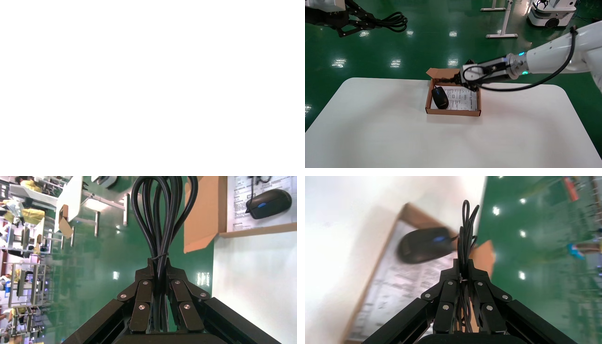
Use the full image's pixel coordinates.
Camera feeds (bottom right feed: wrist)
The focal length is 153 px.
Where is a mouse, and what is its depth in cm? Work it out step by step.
Position in the image: (423, 244)
Edge pixels: (422, 229), (431, 260)
Size in pixels = sqrt((431 - 422)^2 + (260 - 229)^2) = 32 px
Actual size ≈ 6.0 cm
Depth = focal length * actual size / size in pixels = 153 * 6.0 / 32 = 28.7 cm
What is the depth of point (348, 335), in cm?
22.8
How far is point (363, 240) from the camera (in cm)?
26.5
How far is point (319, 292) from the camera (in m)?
0.220
